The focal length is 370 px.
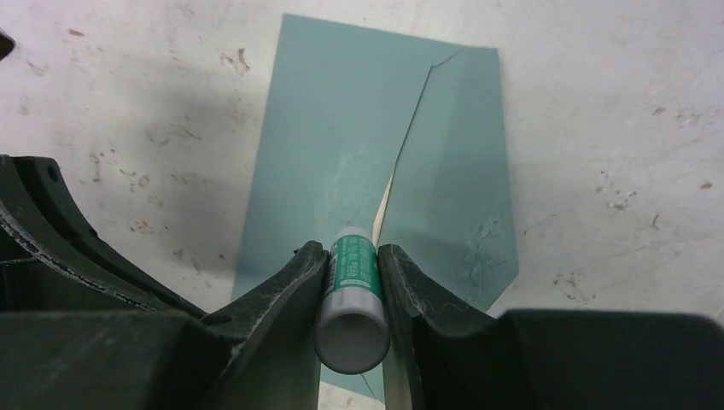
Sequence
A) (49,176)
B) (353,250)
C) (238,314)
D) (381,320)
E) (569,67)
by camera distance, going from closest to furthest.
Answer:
(238,314) < (381,320) < (353,250) < (49,176) < (569,67)

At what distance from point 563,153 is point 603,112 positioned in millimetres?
28

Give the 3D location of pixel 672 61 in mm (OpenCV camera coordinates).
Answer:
(160, -73, 188)

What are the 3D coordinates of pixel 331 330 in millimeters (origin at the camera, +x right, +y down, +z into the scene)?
(-7, 33, 98)

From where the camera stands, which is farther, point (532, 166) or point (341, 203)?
point (341, 203)

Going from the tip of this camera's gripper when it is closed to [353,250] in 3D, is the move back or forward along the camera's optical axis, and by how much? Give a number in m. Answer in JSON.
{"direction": "back", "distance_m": 0.019}

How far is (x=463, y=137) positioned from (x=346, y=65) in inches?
3.17

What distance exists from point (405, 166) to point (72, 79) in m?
0.242

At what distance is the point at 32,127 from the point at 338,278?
0.293 m

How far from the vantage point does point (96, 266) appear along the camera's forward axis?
0.144 metres

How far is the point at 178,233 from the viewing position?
0.833ft

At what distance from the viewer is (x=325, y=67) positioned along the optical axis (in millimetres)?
222

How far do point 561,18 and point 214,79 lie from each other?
8.10 inches

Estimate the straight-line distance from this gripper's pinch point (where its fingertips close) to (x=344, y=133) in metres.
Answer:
0.096

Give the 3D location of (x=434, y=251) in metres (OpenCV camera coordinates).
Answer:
(0.044, 0.028, 0.220)

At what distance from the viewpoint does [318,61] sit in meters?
0.223

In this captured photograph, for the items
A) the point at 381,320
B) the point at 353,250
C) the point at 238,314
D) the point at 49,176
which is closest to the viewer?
the point at 238,314

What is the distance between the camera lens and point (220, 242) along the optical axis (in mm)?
248

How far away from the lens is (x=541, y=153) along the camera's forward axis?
20.4 centimetres

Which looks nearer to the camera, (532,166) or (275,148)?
(532,166)

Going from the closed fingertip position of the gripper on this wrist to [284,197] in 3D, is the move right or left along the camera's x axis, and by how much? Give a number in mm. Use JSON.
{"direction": "left", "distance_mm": 44}

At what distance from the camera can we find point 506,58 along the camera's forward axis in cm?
20.2

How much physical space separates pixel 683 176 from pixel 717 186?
0.016 meters

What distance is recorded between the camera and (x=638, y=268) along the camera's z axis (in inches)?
7.89

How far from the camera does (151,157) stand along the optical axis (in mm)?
252

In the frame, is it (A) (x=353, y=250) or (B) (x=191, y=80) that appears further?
(B) (x=191, y=80)

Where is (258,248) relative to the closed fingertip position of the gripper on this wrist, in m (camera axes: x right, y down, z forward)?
(-0.063, 0.011, 0.093)
